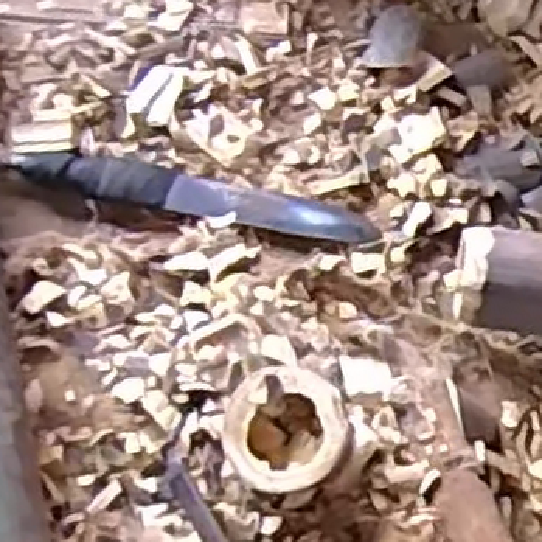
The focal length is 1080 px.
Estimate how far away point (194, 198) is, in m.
0.773
